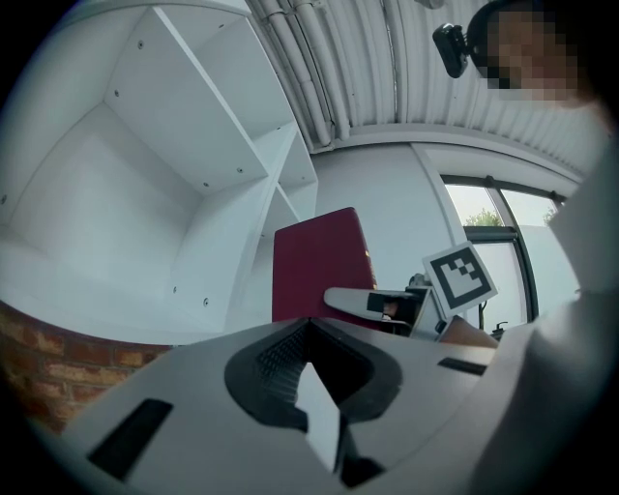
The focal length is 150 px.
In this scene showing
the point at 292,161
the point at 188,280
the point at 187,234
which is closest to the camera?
the point at 188,280

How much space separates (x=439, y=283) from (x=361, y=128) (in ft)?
5.172

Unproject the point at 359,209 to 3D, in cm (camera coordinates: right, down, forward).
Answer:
(32.3, -24.7, 91.6)

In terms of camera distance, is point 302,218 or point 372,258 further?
point 372,258

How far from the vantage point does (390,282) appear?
0.677m

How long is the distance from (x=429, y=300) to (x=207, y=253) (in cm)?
34.6

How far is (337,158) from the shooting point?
47.88 inches

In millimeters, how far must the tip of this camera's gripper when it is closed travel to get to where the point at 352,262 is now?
99

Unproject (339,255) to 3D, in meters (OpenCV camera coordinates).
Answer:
(0.041, 0.013, 0.200)

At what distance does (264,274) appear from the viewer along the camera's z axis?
1.724 feet

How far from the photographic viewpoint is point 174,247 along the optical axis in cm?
29.1

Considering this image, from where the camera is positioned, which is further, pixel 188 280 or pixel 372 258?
pixel 372 258

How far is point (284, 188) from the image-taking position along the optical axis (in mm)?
698

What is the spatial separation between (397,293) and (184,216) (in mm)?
481

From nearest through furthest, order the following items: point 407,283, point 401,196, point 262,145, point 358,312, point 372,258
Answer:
point 358,312, point 262,145, point 407,283, point 372,258, point 401,196

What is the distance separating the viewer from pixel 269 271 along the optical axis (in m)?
0.525

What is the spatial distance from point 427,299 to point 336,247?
13.0 cm

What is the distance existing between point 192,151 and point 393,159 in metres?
1.347

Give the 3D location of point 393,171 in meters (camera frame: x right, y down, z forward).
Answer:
(0.641, -0.582, 0.967)

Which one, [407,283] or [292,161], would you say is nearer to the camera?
[292,161]

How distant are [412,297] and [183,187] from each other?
1.700 feet

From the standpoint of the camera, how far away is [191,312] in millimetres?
206

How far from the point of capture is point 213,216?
11.85 inches

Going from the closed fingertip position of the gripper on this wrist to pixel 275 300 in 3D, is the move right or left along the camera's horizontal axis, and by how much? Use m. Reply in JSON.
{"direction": "left", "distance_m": 0.060}

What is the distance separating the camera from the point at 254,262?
1.839 feet

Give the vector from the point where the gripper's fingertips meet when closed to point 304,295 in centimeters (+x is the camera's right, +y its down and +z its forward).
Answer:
(-1.6, 1.3, 8.4)

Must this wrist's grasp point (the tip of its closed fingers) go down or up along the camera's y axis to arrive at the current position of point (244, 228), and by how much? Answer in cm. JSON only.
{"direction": "up", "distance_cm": 8.6}
